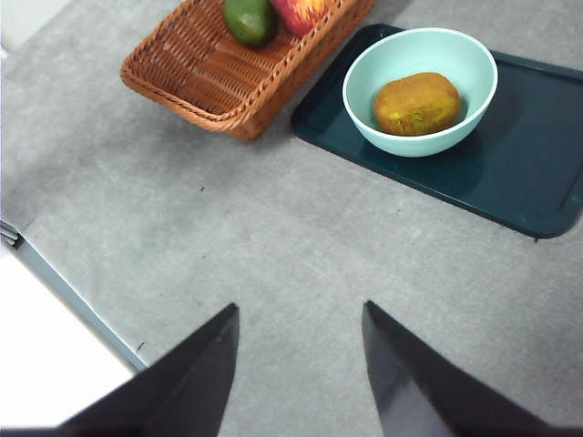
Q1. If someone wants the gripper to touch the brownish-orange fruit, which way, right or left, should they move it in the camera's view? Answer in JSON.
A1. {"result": "right"}

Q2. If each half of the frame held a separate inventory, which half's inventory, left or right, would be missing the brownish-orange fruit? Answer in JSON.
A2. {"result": "left"}

